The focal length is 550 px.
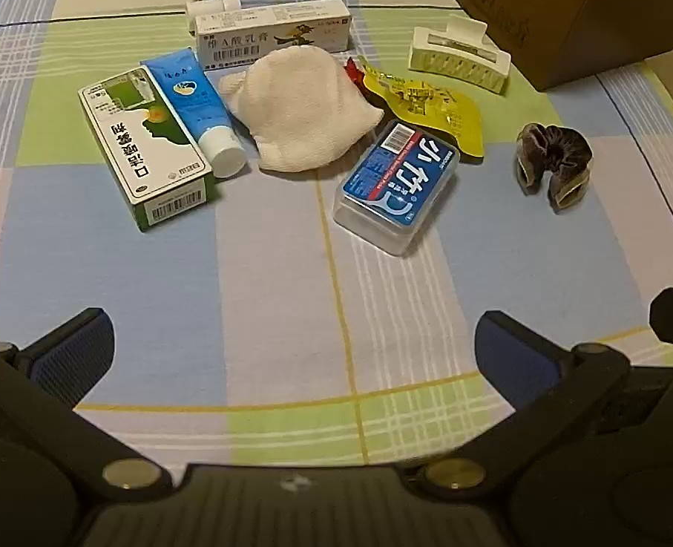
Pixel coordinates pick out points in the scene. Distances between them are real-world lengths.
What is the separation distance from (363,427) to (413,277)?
0.10 m

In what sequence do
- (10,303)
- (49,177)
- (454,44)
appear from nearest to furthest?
(10,303) → (49,177) → (454,44)

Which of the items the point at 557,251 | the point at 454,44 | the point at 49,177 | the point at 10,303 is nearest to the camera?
the point at 10,303

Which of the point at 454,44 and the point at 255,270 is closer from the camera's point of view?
the point at 255,270

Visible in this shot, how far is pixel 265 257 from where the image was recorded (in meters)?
0.34

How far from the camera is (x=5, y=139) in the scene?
1.158 ft

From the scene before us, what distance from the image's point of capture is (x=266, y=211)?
1.175 ft

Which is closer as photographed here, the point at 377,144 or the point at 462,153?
the point at 377,144

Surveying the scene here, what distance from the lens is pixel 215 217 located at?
35.1 centimetres

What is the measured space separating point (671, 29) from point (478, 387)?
434mm

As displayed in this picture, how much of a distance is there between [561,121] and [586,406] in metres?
0.41

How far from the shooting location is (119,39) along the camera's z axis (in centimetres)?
41.2

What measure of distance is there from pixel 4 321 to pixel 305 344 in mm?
186

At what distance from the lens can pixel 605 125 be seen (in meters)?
0.44

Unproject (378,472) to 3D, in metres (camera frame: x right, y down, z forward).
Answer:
(0.005, 0.025, 0.066)

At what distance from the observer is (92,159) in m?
0.36

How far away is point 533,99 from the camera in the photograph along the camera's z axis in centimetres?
44.3

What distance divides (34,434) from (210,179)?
0.28 meters

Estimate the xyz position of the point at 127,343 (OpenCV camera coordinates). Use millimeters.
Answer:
(-121, 44, 306)

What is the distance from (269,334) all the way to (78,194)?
0.16m

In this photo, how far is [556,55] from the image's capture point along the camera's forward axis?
0.40 m

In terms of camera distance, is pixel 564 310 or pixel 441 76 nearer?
pixel 564 310

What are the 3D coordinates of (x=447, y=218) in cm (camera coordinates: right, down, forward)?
(7.6, -3.6, 37.4)
